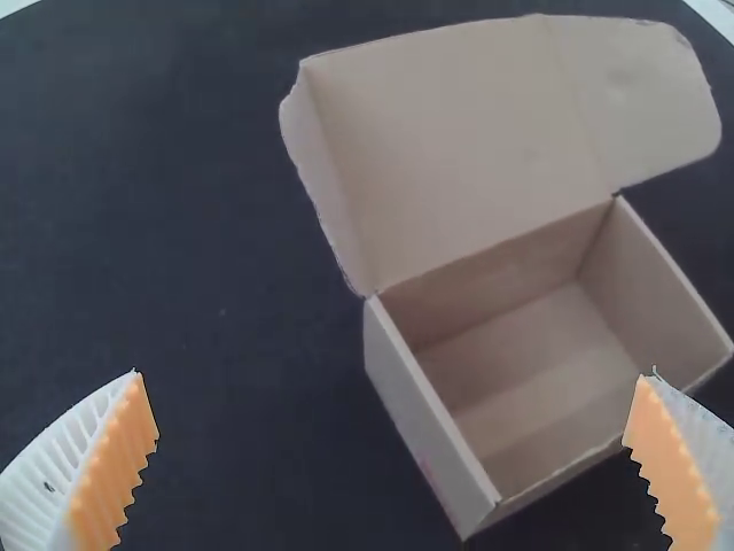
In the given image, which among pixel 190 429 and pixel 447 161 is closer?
pixel 447 161

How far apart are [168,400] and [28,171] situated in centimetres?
28.4

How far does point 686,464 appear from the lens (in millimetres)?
97

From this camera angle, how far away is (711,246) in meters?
0.480

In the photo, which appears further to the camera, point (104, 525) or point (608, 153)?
point (608, 153)

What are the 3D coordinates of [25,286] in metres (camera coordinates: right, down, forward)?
(-0.288, 0.000, 0.413)

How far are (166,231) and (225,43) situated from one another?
0.256 m

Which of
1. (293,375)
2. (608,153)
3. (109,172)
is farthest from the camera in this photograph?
(109,172)

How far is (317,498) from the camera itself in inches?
13.75

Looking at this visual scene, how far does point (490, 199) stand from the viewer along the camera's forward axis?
1.139 feet

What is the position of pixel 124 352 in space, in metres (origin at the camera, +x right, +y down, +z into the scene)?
(-0.183, 0.045, 0.391)

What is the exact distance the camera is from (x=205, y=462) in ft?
1.165

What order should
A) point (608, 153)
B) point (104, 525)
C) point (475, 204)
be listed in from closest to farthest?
point (104, 525), point (475, 204), point (608, 153)

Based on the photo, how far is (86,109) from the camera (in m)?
0.530

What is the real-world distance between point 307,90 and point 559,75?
16.0 cm

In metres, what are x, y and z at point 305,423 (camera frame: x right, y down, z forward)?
(-0.055, 0.083, 0.375)

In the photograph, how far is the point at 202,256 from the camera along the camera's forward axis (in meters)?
0.440

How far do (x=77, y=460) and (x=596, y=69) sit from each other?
0.357 m

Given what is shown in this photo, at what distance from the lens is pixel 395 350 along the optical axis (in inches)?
12.33

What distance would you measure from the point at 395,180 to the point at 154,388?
0.203 m

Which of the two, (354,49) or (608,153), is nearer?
(354,49)

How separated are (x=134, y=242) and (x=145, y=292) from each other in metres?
0.048

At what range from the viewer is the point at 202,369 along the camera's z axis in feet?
1.280
